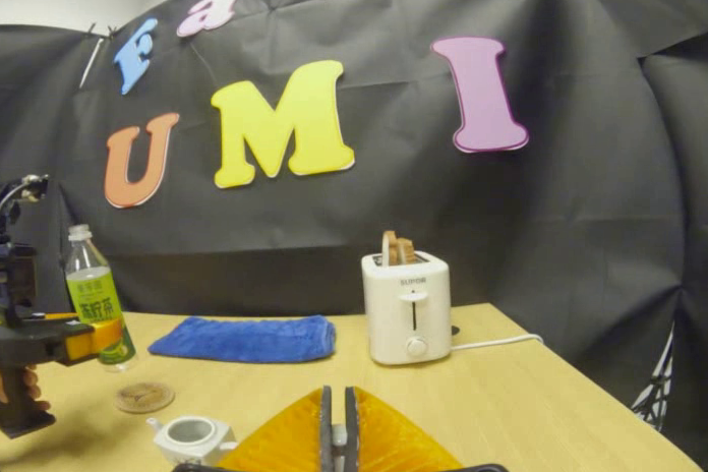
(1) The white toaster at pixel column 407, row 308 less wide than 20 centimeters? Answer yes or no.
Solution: yes
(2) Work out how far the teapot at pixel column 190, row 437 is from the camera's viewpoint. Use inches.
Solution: 8.4 inches
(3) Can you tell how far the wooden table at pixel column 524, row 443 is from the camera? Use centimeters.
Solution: 22.3 centimeters
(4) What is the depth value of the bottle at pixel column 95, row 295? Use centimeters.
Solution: 26.2 centimeters
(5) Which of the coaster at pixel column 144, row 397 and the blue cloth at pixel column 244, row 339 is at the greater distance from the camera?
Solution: the blue cloth
